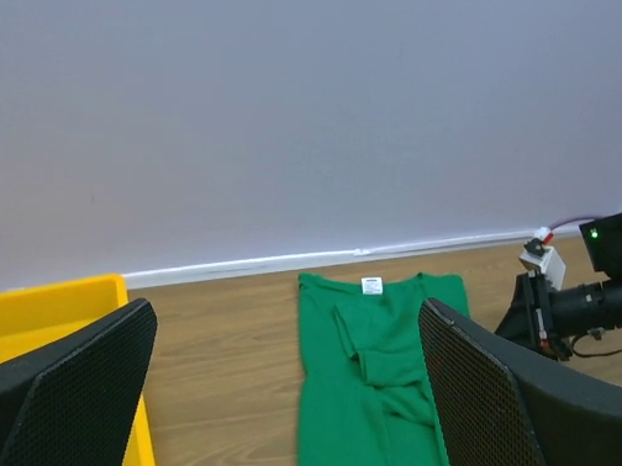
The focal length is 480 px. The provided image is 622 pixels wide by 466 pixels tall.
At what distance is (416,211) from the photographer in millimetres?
854

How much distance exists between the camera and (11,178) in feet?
2.059

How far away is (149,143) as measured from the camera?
657 mm

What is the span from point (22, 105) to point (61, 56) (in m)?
0.080

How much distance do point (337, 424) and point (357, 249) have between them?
1.250ft

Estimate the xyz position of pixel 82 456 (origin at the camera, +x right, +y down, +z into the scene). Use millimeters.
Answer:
(-49, 48, 100)

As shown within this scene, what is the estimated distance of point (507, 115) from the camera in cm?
80.2

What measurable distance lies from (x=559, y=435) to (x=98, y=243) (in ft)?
2.403

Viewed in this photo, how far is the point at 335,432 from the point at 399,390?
0.333 feet

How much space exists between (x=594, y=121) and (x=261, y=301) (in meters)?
0.666

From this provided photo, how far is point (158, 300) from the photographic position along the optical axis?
2.262 feet

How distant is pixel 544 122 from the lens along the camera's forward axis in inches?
32.75

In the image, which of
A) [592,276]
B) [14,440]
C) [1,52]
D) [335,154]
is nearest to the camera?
[14,440]

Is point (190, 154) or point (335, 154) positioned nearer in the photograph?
point (190, 154)

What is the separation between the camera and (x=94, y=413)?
0.106m

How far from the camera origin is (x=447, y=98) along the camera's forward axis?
2.471 feet

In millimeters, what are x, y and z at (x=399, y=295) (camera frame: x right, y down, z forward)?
(133, 94, 727)

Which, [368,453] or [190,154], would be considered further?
[190,154]

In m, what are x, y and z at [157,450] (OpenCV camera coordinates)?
(-0.159, 0.226, 0.488)

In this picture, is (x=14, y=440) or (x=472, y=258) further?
(x=472, y=258)

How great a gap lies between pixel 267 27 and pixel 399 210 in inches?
14.78

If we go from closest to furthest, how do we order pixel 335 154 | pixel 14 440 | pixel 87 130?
1. pixel 14 440
2. pixel 87 130
3. pixel 335 154

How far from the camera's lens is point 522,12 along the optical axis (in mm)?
714
